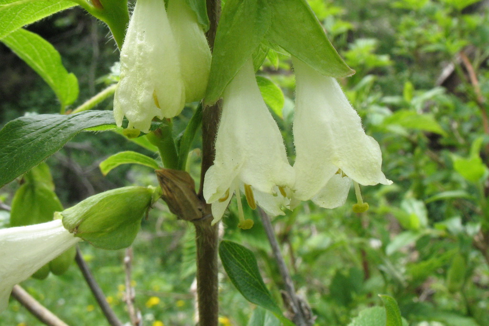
From the look of it, the green leaf at pixel (27, 148) is 120 millimetres from the camera.
Based on the photo, the length of the flower corolla tube at pixel (248, 153) is estimated at 27 millimetres.
